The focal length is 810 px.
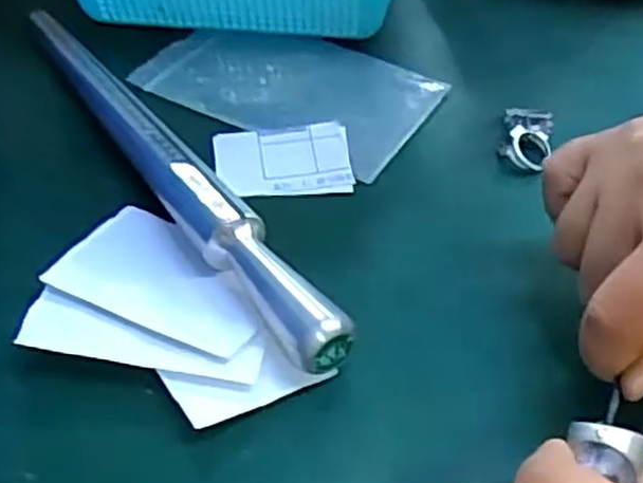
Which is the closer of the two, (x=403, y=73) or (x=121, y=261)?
(x=121, y=261)

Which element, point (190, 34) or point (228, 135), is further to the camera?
point (190, 34)

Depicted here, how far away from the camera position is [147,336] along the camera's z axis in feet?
0.879

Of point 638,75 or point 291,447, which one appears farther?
point 638,75

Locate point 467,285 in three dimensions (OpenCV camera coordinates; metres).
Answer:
(0.054, 0.016, 0.295)

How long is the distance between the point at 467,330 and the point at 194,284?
9.8 cm

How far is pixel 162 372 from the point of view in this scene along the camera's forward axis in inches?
10.21

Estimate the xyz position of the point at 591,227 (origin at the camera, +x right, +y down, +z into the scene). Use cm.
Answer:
(8.6, -0.4, 25.1)

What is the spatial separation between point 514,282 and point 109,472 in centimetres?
15.3

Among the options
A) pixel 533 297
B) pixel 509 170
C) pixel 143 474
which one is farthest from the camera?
pixel 509 170

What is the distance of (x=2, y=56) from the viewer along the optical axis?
0.383 meters

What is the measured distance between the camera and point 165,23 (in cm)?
40.0

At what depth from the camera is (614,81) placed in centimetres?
39.9

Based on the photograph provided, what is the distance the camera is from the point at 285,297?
0.267m

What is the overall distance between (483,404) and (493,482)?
0.094 feet

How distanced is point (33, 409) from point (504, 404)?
14.7 cm

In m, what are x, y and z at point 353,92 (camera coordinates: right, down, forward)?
(0.015, -0.068, 0.376)

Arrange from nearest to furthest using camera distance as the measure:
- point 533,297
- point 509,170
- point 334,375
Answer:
point 334,375, point 533,297, point 509,170

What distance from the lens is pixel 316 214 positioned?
32.4 centimetres

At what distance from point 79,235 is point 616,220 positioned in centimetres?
19.3

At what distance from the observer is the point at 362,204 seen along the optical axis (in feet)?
1.066

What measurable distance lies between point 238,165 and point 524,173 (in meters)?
0.120

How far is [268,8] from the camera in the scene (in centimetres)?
38.7
